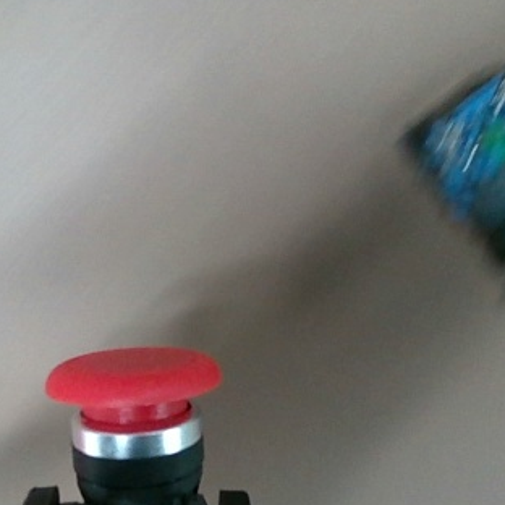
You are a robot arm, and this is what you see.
The red-capped button at pixel (x=130, y=389) — real length?
A. 3.6 cm
B. 1.0 cm
C. 2.4 cm
D. 1.6 cm
Answer: A. 3.6 cm
